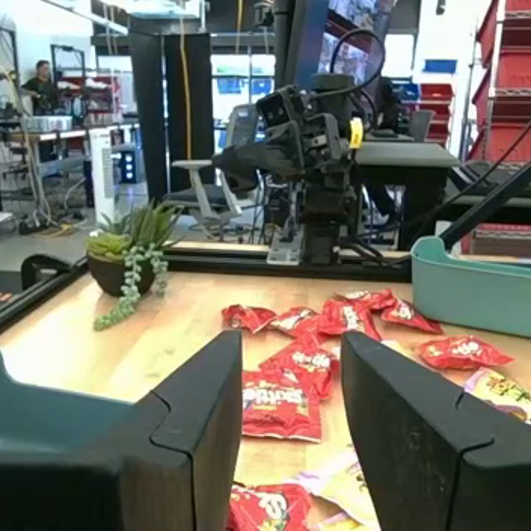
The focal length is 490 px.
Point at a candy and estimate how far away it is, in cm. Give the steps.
Location: (459, 352)
Edge pixels: (420, 352), (503, 352)
Size in the image = 503 - 420 = 83 px
Actual size ≈ 8.4 cm
Distance = focal length × actual size / size in the image = 490 × 8.4 / 83 = 49.6 cm
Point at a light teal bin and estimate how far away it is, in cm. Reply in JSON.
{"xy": [513, 299], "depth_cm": 55.0}
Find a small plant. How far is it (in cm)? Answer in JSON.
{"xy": [130, 243], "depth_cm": 65.7}
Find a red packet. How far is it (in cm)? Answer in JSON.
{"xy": [281, 405], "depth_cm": 39.7}
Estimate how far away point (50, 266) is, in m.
0.718
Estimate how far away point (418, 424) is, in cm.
6.9
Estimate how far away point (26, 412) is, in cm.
36.4
